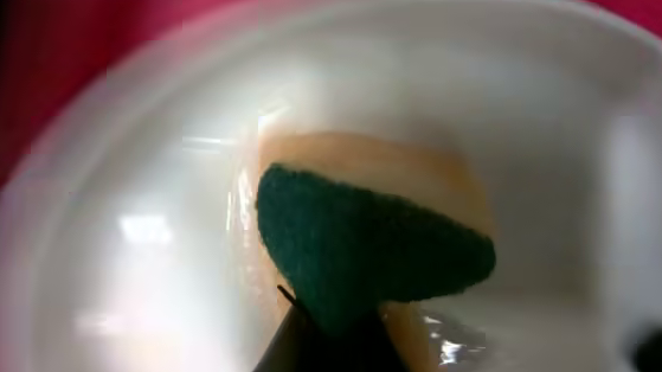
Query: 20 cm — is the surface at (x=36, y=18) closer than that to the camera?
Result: yes
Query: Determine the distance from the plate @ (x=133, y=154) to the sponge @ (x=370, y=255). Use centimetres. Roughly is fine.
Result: about 6 cm
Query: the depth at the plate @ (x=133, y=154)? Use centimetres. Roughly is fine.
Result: about 9 cm
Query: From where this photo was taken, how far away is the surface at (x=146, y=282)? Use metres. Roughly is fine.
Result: about 0.10 m
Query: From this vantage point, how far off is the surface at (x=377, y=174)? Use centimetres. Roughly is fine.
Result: about 10 cm
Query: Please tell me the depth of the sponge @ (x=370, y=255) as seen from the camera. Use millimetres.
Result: about 96 mm
